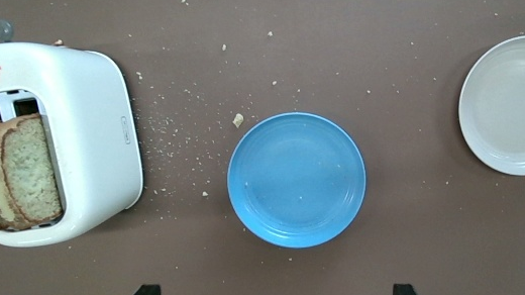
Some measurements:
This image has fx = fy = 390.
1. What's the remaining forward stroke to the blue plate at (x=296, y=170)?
Around 0.413 meters forward.
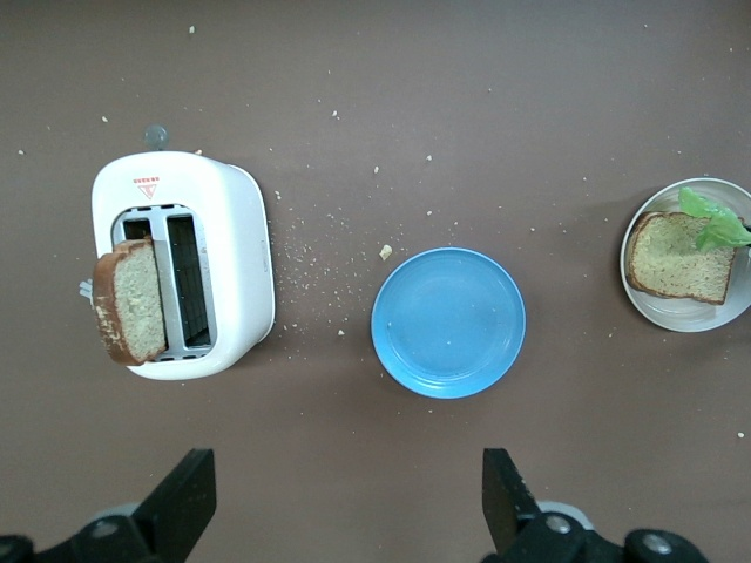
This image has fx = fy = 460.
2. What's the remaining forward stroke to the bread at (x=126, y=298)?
Around 0.219 meters forward.
